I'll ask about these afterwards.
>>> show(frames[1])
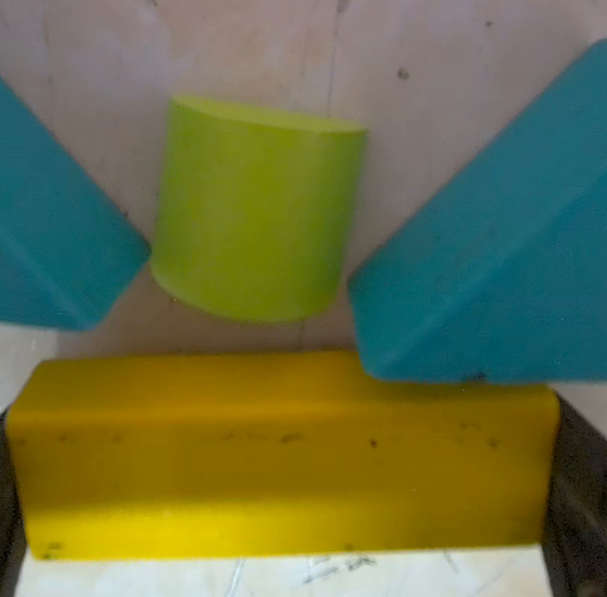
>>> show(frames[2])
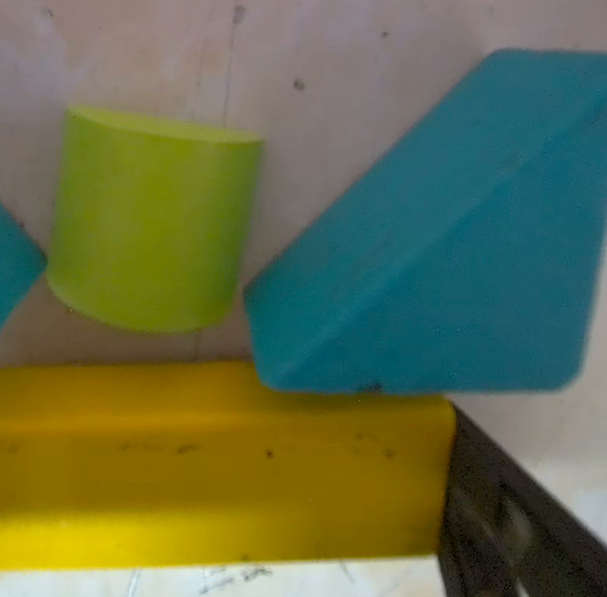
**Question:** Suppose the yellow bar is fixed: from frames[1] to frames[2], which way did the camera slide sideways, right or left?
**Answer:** right

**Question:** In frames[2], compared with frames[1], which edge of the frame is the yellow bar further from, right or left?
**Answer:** right

